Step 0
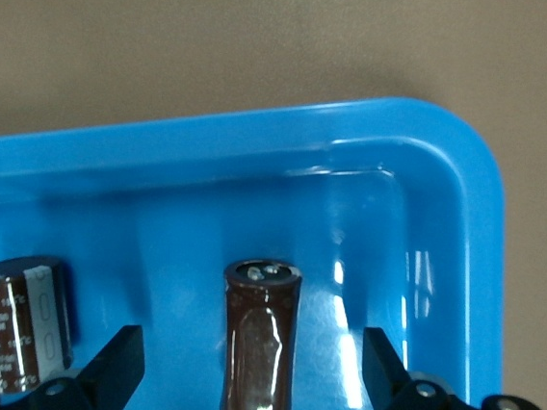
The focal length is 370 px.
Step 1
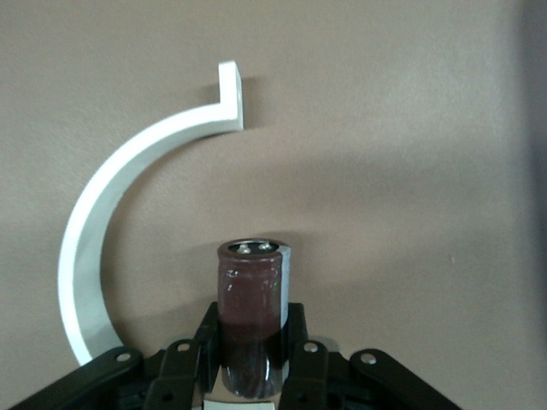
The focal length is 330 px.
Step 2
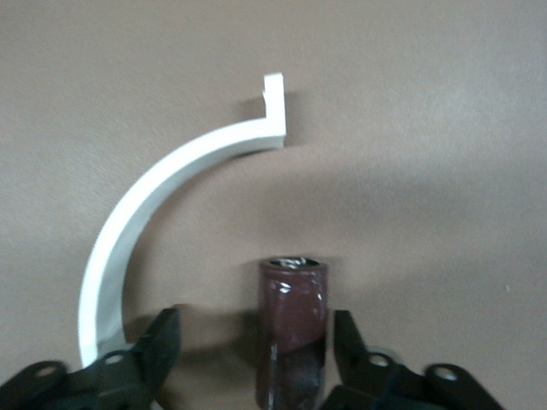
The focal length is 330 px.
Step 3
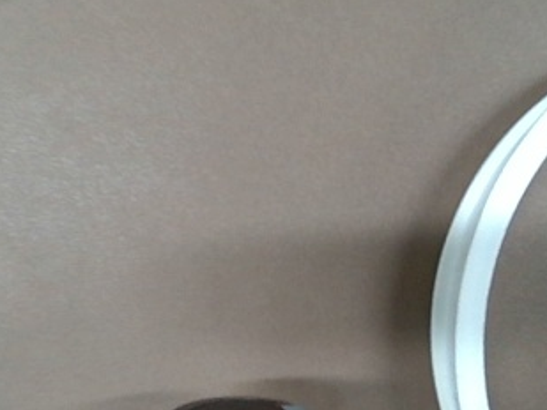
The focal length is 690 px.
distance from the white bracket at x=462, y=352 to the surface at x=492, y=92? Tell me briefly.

Around 7 cm, point to point.

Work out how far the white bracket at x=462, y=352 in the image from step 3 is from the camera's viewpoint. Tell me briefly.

Approximately 16 cm.

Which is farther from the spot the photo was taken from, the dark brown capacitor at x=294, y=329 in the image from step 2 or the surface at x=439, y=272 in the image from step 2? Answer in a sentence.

I'd go with the surface at x=439, y=272 in the image from step 2.

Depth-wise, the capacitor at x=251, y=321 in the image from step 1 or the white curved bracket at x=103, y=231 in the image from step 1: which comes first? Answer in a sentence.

The capacitor is the nearer one.

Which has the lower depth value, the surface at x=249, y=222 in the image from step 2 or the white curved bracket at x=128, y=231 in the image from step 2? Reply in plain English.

The white curved bracket at x=128, y=231 in the image from step 2, by the look of it.

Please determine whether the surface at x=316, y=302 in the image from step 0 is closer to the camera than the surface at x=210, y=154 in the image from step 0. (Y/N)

N

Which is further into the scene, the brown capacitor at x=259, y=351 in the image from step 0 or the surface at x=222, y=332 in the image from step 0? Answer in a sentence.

The farther one is the surface at x=222, y=332 in the image from step 0.

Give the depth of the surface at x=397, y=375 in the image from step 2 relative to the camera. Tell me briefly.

Depth: 10 cm.

